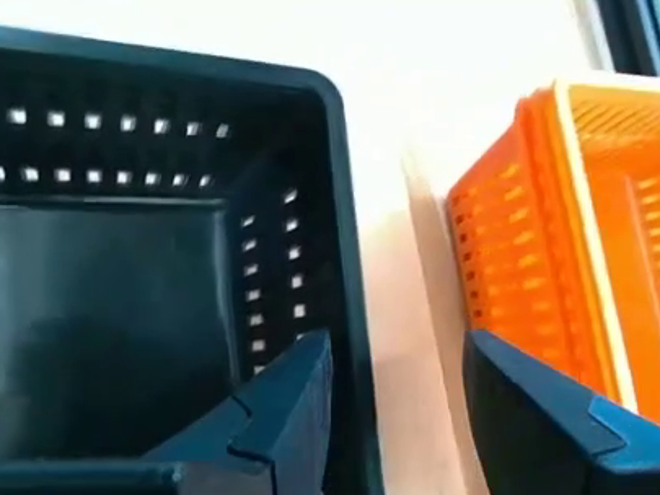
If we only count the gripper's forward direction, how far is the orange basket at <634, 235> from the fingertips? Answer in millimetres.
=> 127
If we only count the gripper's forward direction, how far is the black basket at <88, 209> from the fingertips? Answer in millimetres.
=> 50
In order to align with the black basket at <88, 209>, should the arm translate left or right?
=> left
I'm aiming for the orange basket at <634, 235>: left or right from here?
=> right
